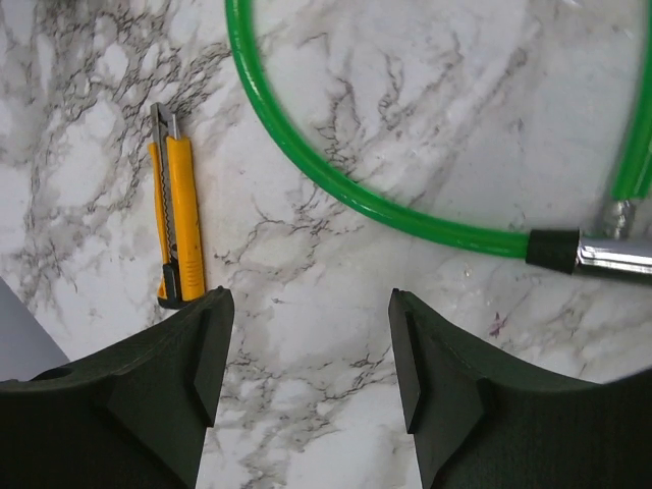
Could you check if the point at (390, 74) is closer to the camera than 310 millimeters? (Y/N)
Y.
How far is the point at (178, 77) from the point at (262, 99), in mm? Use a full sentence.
The segment joining the point at (178, 77) and the point at (262, 99) has a length of 67 millimeters.
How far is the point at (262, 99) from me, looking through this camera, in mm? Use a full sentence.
Relative to the camera, the point at (262, 99) sits at a depth of 222 millimeters.
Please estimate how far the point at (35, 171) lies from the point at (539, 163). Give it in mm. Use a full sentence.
The 3D distance between the point at (35, 171) and the point at (539, 163) comes to 382 millimeters.
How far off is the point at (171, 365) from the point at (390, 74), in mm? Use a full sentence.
Between the point at (390, 74) and the point at (171, 365), the distance is 169 millimeters.
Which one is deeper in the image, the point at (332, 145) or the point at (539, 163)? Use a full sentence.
In terms of distance to the camera, between the point at (539, 163) and the point at (332, 145) the larger belongs to the point at (332, 145).
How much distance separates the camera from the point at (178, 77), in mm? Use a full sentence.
The point at (178, 77) lies at roughly 249 millimeters from the camera.
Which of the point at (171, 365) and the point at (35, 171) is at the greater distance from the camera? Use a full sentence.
As for the point at (171, 365) and the point at (35, 171), the farther away is the point at (35, 171).
